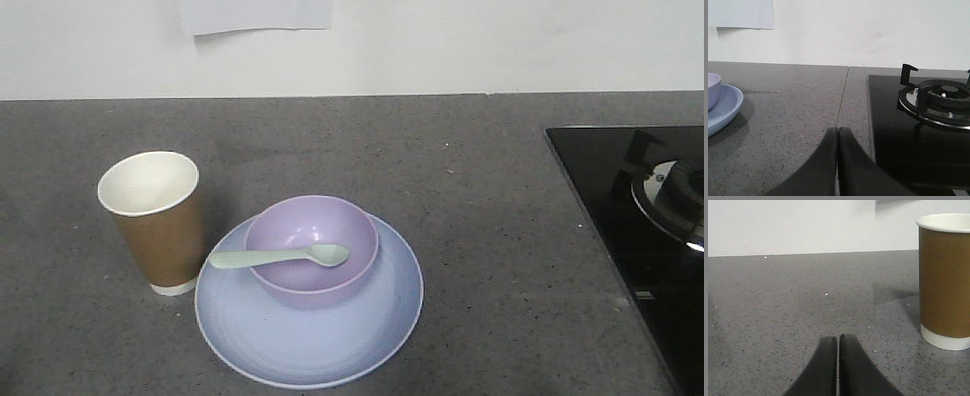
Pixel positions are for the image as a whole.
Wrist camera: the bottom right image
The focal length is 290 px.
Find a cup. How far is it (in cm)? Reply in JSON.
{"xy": [960, 279], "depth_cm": 27.0}
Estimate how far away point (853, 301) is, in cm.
39.7
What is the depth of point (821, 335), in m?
0.317
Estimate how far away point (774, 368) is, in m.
0.267
